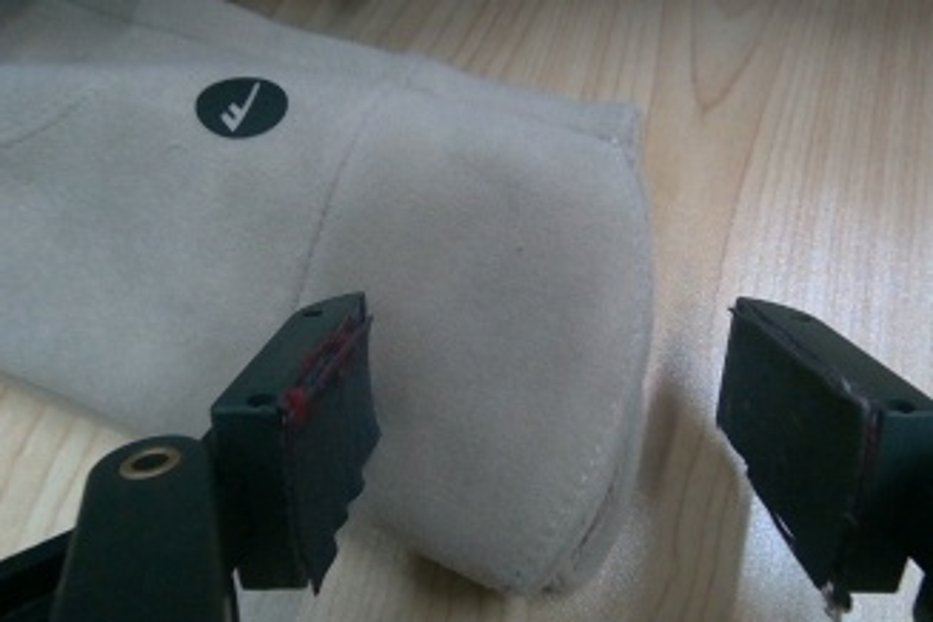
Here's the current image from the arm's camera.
Query: More than 1.5 inches wide: is that true of the round dark logo?
Result: no
